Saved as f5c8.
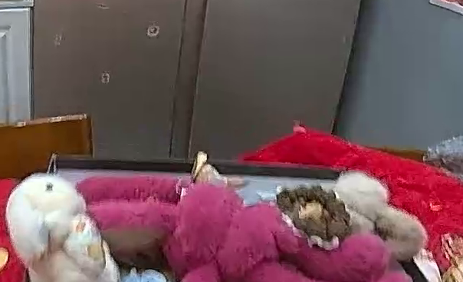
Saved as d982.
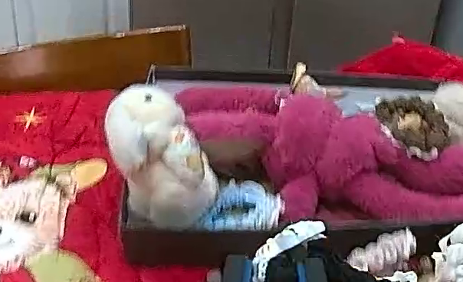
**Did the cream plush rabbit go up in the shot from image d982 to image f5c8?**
no

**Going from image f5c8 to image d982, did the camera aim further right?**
no

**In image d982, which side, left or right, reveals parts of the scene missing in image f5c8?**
left

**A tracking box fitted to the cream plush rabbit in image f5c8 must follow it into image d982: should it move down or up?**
up

